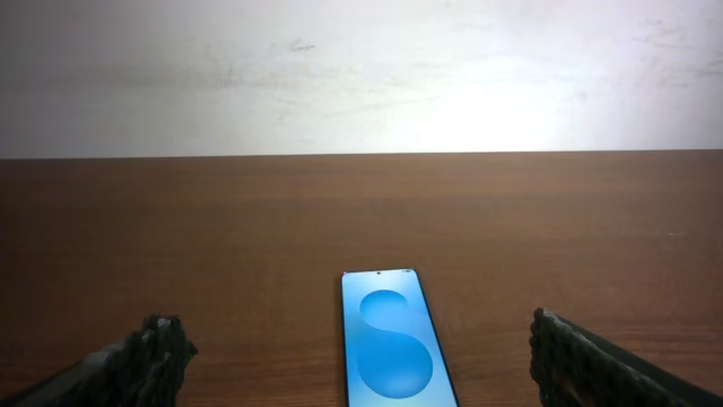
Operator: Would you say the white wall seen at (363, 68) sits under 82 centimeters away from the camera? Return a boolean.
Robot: true
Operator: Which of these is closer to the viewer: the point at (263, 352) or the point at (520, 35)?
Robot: the point at (263, 352)
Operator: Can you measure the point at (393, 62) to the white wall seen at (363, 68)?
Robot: 4.6 centimeters
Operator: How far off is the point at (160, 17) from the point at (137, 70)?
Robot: 8.6 centimeters
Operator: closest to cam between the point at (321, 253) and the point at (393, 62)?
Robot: the point at (321, 253)
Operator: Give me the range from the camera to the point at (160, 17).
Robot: 49.9 centimeters
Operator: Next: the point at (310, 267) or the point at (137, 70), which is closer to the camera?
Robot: the point at (310, 267)
